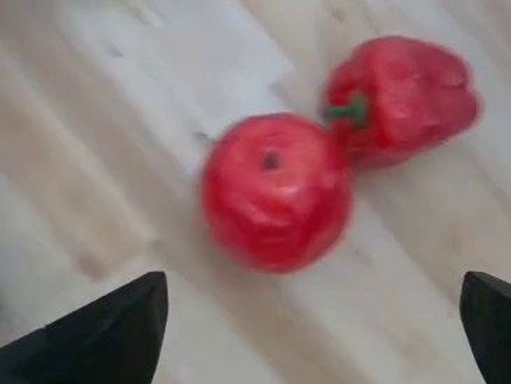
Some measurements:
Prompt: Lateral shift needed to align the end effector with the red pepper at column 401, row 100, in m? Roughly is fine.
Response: right by 0.05 m

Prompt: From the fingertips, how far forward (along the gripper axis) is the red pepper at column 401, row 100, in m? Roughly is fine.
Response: around 0.14 m

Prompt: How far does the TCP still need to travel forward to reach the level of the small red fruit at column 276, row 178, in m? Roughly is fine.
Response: around 0.10 m

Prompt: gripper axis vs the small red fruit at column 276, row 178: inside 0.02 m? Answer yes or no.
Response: yes

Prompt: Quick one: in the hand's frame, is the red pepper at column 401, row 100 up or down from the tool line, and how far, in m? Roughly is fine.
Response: up by 0.03 m

